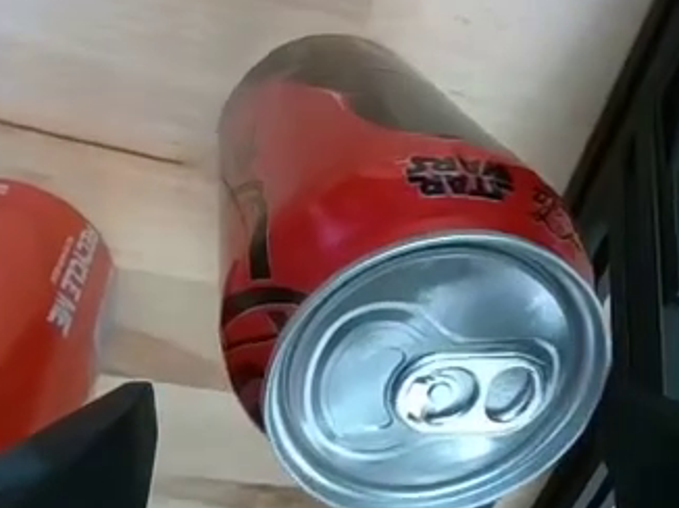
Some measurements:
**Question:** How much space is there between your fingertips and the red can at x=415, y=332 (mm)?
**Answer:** approximately 18 millimeters

